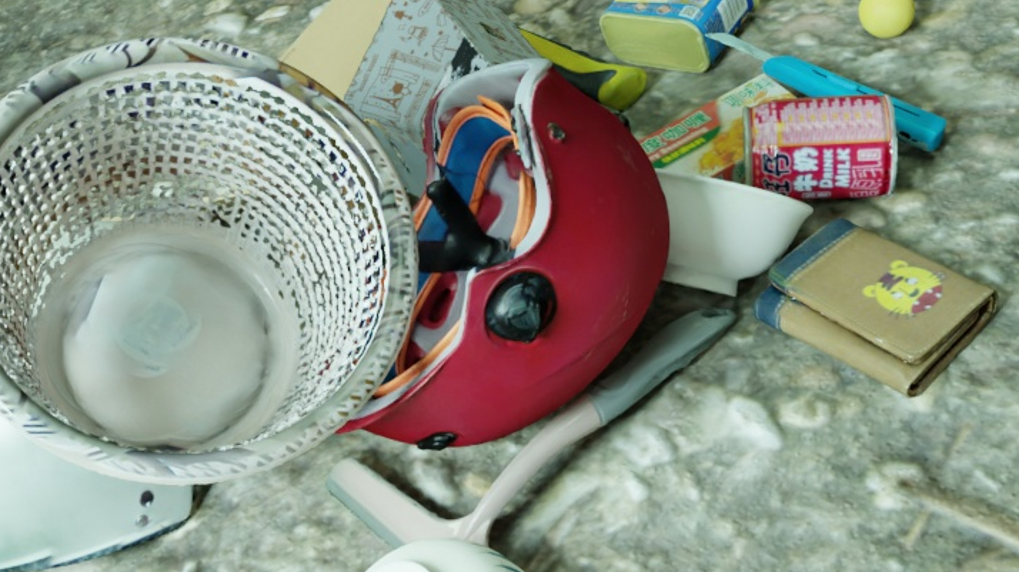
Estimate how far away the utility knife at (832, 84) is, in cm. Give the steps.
Edge pixels: (707, 37), (944, 137)
Real size across the line of sight ≈ 18.1 cm
Size in pixels = √((944 − 707)² + (137 − 37)²) = 257 px
Focal length ≈ 1310 px
Distance from the camera = focal length × real size / size in pixels = 1310 × 18.1 / 257 = 92.3 cm
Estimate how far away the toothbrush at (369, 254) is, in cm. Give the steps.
Edge pixels: (370, 171), (381, 323)
Real size across the line of sight ≈ 11.3 cm
Size in pixels = √((381 − 370)² + (323 − 171)²) = 152 px
Distance from the camera = focal length × real size / size in pixels = 1310 × 11.3 / 152 = 97.4 cm
